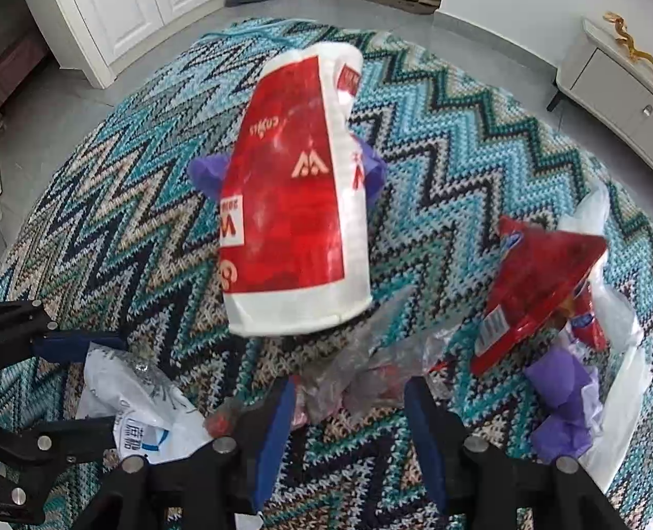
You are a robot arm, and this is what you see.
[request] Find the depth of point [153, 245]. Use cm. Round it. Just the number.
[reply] 17
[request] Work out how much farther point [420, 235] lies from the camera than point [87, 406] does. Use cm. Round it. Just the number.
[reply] 6
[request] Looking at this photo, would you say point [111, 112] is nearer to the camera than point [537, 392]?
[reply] no
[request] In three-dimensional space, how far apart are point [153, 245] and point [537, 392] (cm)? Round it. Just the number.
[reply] 23
